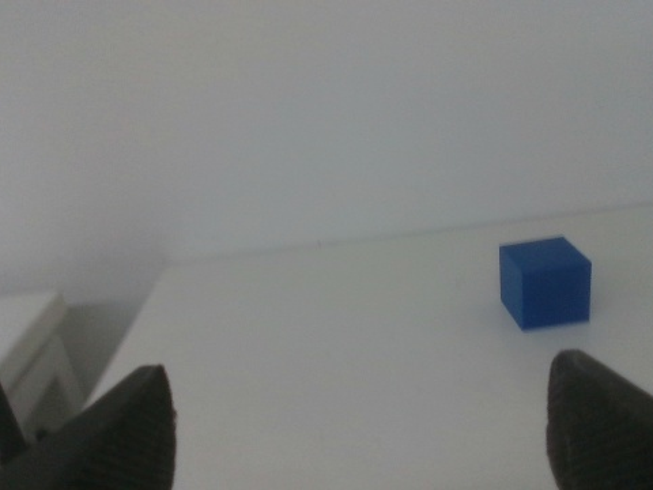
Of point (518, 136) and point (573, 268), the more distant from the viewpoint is point (518, 136).
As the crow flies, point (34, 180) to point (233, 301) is 23.2 cm.
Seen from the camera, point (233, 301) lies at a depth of 54.7 cm.
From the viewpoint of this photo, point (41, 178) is 60.1 cm away.
